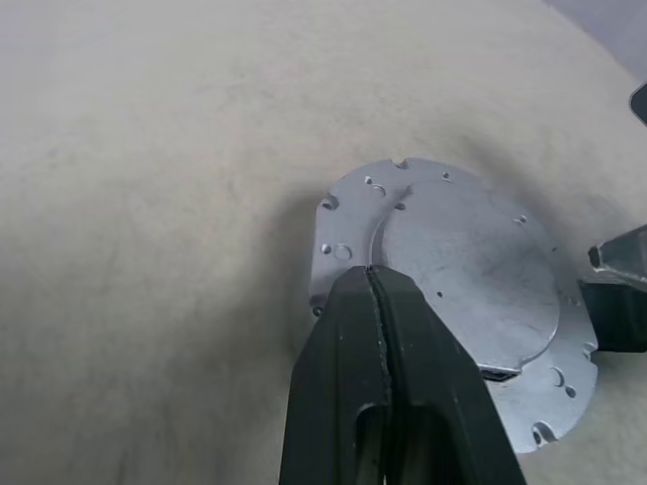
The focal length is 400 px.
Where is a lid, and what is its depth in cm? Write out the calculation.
Location: (455, 273)
Endpoints: (327, 196), (595, 381)
Apparent span = √((595 − 327)² + (381 − 196)²) = 326 px
Actual span ≈ 9.6 cm
Depth = focal length × actual span ÷ apparent span = 400 × 9.6 ÷ 326 = 11.8 cm
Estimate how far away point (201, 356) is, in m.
0.109
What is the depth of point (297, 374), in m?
0.062
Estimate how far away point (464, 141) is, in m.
0.217
